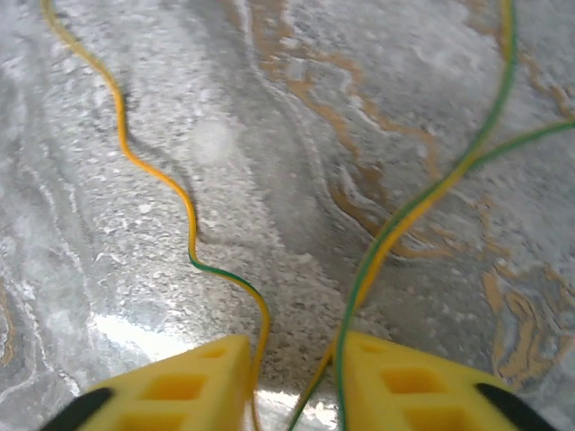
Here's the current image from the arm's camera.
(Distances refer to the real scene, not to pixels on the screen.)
est. distance the point at x=525, y=150 to the point at x=424, y=378	6 cm.
real distance the point at x=137, y=213 to the point at x=499, y=206	9 cm.
the point at x=499, y=206 distance from lens	8 cm.
range to the point at x=424, y=378	7 cm.
straight-line distance the point at x=338, y=212 to the point at x=552, y=223	5 cm.
